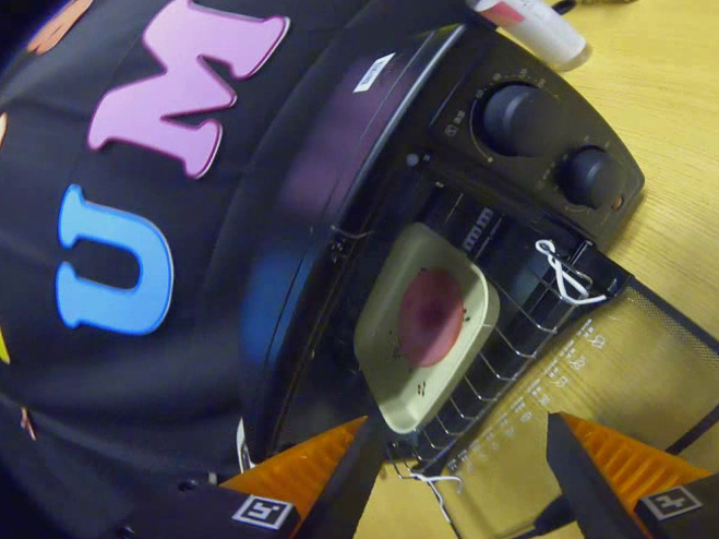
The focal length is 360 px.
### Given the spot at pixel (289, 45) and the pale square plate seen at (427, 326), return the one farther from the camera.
spot at pixel (289, 45)

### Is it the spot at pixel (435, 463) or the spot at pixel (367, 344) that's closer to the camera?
spot at pixel (435, 463)

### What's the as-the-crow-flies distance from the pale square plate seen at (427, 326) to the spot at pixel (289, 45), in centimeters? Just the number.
62.2

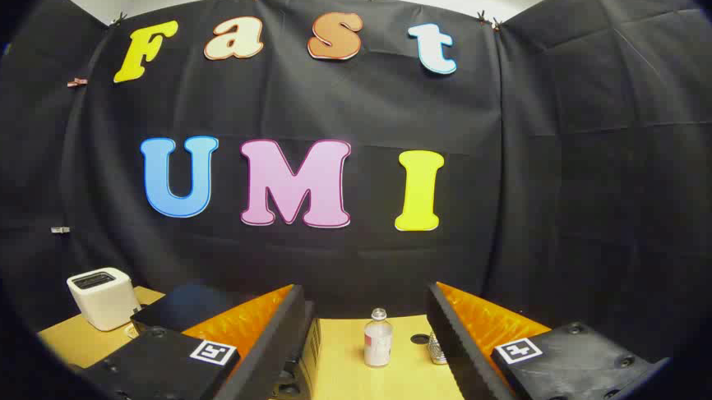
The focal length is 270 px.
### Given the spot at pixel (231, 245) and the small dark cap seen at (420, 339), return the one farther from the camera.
spot at pixel (231, 245)

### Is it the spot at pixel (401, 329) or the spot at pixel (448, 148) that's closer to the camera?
spot at pixel (401, 329)

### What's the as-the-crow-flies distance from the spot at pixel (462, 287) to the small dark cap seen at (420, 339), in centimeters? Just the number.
41.4

